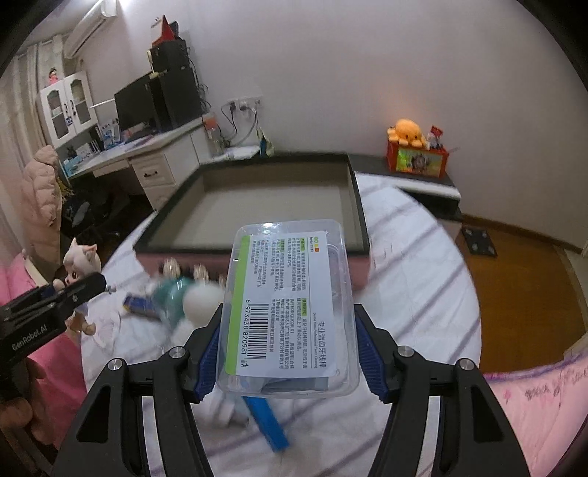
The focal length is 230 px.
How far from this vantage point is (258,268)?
0.343 feet

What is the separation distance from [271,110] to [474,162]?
131.9cm

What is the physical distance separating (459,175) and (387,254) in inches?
53.98

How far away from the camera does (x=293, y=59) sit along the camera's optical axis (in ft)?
2.985

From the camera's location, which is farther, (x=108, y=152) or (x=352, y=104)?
(x=108, y=152)

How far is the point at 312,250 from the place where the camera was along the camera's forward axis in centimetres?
10.8

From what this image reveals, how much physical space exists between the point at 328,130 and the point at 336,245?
1298mm

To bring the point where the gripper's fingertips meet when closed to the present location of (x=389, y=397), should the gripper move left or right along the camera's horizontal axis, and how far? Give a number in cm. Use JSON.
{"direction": "right", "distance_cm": 3.3}

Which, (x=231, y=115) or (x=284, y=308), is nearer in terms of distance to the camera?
(x=284, y=308)

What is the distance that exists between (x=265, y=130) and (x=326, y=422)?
144.6cm

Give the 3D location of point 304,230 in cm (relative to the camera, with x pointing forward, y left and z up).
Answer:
(11.6, -0.8, 1.1)

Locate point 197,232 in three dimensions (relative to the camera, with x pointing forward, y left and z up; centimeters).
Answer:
(32.8, 14.2, 3.0)

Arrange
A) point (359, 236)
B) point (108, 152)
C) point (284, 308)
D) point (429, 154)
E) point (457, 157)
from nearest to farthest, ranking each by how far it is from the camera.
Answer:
point (284, 308) → point (359, 236) → point (429, 154) → point (457, 157) → point (108, 152)

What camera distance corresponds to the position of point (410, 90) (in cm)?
86.3

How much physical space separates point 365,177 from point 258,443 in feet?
1.417

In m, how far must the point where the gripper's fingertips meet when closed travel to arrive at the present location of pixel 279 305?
0.039

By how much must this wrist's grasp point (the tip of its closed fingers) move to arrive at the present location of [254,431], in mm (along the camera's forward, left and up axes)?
(11, 29, -110)

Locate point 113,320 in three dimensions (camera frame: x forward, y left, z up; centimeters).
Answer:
(22.3, 23.4, -9.1)

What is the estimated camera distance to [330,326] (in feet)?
0.284

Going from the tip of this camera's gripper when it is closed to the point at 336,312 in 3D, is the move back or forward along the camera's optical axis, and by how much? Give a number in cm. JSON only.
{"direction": "back", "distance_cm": 3.9}

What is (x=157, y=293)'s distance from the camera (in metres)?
0.198

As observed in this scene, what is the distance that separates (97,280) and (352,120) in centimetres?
133.3

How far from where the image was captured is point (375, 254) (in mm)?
261

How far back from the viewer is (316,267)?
4.03 inches

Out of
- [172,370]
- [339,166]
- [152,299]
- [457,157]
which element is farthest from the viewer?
[457,157]

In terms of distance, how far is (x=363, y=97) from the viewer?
0.979 metres
